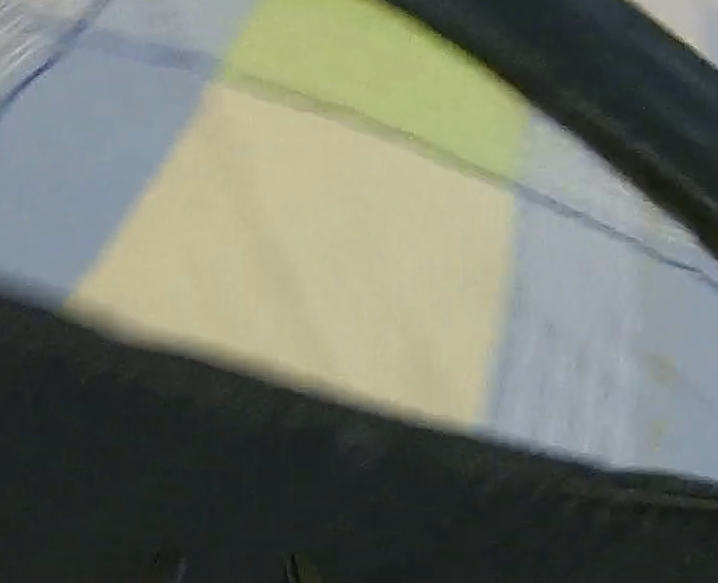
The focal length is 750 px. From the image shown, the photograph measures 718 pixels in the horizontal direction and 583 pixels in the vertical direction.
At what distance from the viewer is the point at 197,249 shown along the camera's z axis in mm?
212

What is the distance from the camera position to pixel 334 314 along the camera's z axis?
212 mm

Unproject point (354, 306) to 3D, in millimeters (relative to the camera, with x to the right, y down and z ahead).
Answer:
(-1, 4, 216)

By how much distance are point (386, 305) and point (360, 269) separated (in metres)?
0.013

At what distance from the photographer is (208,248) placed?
21.3 centimetres

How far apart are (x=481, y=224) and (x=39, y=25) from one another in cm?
17.7

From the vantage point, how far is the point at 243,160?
0.237 m

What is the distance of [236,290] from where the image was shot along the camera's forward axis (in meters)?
0.208

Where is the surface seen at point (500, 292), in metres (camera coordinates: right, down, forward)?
(0.045, -0.001, 0.236)

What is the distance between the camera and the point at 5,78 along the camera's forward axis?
0.235 m

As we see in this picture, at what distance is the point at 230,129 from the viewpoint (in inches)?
9.62

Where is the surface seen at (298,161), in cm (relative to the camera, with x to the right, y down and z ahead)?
(-1.9, -4.3, 24.3)

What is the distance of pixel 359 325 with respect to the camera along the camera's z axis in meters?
0.212

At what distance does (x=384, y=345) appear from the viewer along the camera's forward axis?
211mm
